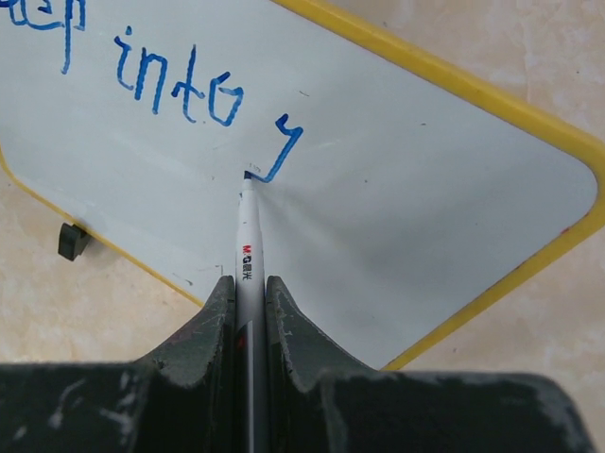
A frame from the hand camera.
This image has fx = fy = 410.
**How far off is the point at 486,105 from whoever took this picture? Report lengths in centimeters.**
12.2 centimeters

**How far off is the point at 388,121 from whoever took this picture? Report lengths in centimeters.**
13.7 centimeters

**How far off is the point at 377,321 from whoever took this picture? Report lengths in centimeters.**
20.2 centimeters

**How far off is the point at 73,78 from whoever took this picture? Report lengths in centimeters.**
19.0 centimeters

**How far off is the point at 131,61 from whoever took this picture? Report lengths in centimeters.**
16.8 centimeters

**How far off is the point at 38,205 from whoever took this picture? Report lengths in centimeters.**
31.3 centimeters

